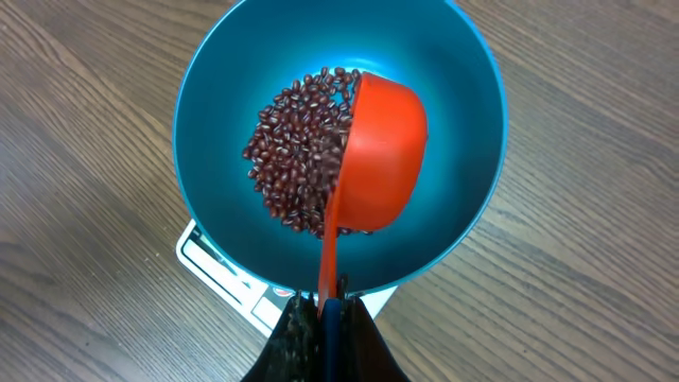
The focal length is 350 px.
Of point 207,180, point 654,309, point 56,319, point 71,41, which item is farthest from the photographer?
point 71,41

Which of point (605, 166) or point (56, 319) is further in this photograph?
point (56, 319)

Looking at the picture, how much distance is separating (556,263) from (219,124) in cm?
24.8

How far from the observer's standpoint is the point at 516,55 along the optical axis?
0.850ft

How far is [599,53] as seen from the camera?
0.251 meters

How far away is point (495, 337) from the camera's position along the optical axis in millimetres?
243

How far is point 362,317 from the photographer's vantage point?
78 mm

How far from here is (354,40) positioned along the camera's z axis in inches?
8.60

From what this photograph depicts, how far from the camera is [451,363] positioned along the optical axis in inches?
9.69

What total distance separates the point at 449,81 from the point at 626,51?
0.162m

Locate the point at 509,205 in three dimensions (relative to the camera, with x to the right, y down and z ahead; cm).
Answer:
(12.6, 1.1, 25.0)

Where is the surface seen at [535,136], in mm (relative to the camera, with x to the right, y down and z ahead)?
(146, -39, 252)

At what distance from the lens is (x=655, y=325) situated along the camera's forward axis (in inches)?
9.07

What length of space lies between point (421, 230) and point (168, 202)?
21.1 centimetres

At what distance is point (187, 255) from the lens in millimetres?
265

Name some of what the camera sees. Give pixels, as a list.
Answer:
- red-orange scoop (382, 149)

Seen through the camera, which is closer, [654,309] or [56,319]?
[654,309]

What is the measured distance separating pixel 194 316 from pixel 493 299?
0.231 meters
